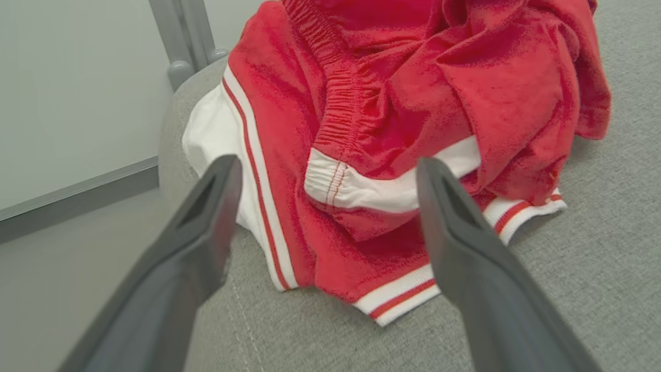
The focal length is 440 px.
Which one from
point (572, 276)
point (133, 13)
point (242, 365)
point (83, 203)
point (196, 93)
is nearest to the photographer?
point (572, 276)

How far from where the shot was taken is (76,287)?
66.3 cm

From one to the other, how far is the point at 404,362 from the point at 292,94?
0.15m

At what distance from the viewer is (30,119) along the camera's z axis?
0.63m

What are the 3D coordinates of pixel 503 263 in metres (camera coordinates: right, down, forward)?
(0.030, 0.013, 0.080)

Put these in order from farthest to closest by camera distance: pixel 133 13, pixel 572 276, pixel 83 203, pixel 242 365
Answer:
1. pixel 83 203
2. pixel 133 13
3. pixel 242 365
4. pixel 572 276

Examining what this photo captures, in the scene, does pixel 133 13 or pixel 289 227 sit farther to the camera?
pixel 133 13

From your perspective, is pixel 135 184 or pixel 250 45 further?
pixel 135 184

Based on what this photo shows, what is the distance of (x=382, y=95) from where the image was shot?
21.2cm

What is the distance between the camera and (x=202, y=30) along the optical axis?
661 millimetres

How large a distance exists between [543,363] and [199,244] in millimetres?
59

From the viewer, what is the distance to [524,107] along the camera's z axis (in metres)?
0.17

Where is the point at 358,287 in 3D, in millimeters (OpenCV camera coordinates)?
(12, 42, 190)

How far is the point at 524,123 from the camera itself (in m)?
0.17

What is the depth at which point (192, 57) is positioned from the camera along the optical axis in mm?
681

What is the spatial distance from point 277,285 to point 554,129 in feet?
0.48

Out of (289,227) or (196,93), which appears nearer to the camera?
(289,227)

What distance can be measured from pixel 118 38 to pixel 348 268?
585 mm

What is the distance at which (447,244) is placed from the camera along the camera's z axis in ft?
0.29

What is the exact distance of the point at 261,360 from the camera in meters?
0.22

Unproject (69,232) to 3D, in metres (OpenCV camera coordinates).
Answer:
(-0.450, 0.081, 0.751)

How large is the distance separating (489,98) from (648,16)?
0.30m

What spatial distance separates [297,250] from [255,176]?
0.05 meters
